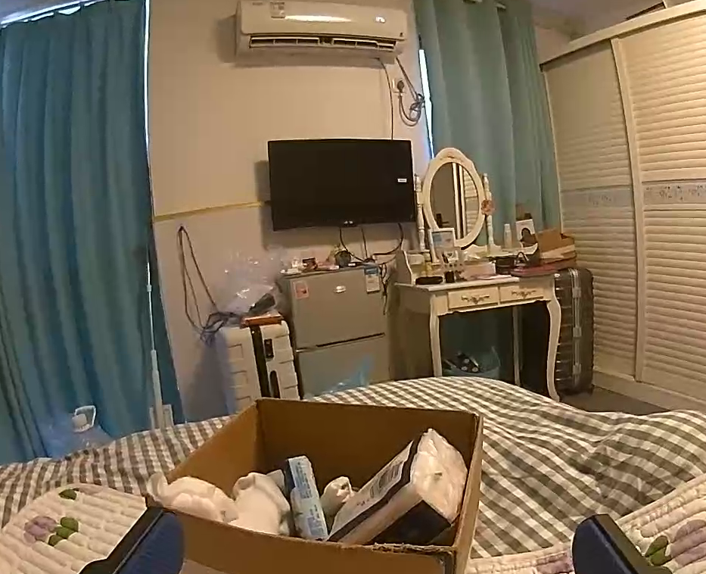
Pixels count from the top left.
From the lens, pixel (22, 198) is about 1.82 m away.
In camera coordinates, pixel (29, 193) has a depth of 1.83 m.
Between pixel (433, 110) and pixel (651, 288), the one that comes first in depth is pixel (651, 288).
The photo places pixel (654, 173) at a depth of 1.96 m.
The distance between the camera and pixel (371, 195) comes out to 2.29 m.
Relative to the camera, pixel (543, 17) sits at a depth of 2.66 m.
